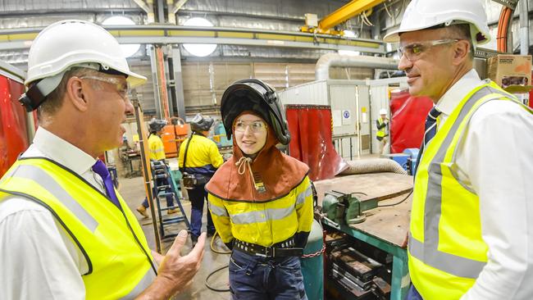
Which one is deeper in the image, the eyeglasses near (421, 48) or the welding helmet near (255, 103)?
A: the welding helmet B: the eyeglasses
A: the welding helmet

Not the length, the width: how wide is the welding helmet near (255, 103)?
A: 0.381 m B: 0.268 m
B: 0.268 m

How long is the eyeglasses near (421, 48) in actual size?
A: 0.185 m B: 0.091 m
A: 0.185 m

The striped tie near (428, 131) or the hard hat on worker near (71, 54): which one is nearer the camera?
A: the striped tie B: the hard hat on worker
B: the hard hat on worker

